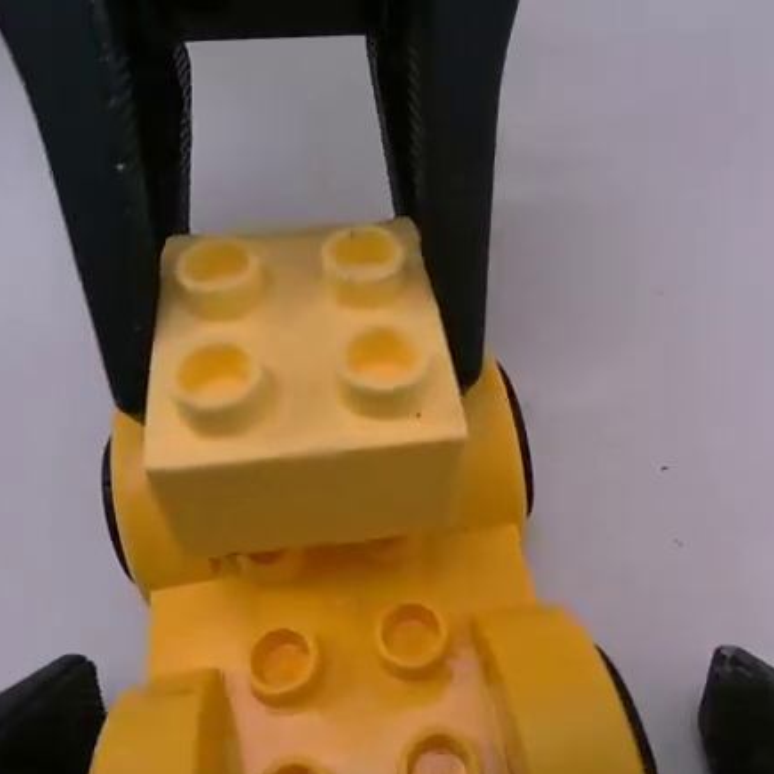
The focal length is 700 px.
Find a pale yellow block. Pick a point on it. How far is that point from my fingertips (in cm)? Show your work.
Where the fingertips would meet: pixel (400, 691), depth ~ 9.5 cm
Pale yellow block: pixel (306, 365), depth ~ 7.6 cm
Forward = object depth - fingertip depth = 7.6 - 9.5 = -1.9 cm
Right of the fingertips ~ -1.0 cm
Down from the fingertips ~ -4.2 cm
Straight-line distance = sqrt(forward**2 + right**2 + down**2) = sqrt((-1.9)**2 + (-1.0)**2 + (-4.2)**2) = 4.7 cm
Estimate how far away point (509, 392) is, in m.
0.106
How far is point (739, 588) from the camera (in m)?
0.113
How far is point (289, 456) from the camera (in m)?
0.070
